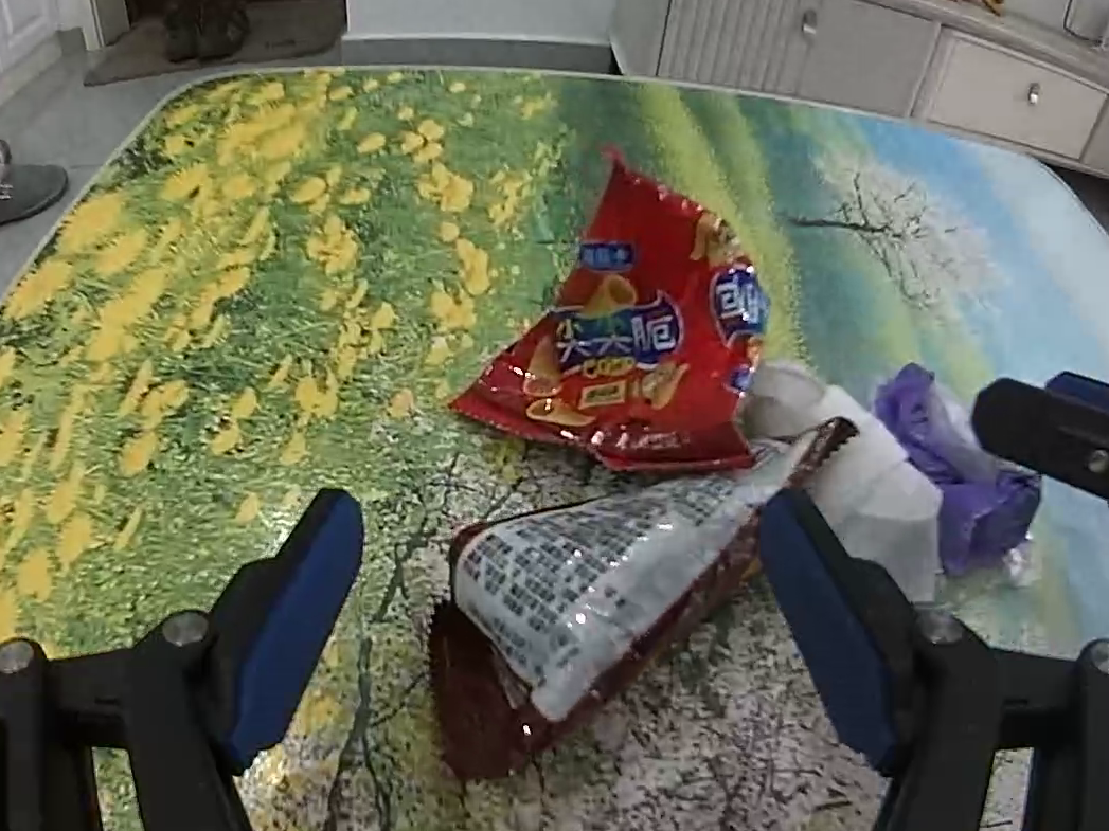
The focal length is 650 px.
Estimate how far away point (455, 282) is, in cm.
22.1
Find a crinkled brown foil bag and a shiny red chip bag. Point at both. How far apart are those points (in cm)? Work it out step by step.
Crinkled brown foil bag: at (594, 615), depth ≈ 10.7 cm
Shiny red chip bag: at (626, 350), depth ≈ 16.9 cm
Difference in the image plane ≈ 4.6 cm
Depth difference = 16.9 - 10.7 = 6.2 cm
Distance = √(difference in the image plane² + depth difference²) = √(4.6² + 6.2²) = 7.7 cm
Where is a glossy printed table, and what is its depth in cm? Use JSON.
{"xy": [171, 287], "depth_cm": 20.7}
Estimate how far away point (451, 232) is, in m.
0.24
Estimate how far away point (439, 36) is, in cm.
136.7
